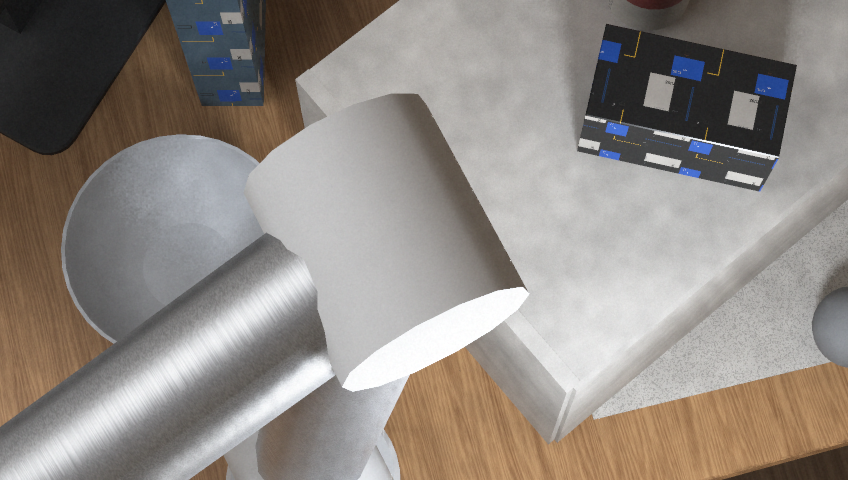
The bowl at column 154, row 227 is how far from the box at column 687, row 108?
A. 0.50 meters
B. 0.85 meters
A. 0.50 meters

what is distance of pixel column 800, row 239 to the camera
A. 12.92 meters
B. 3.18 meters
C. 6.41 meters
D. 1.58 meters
D. 1.58 meters

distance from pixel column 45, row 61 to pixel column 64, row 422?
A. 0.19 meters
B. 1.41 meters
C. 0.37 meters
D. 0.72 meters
D. 0.72 meters

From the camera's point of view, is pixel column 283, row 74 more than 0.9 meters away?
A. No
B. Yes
B. Yes

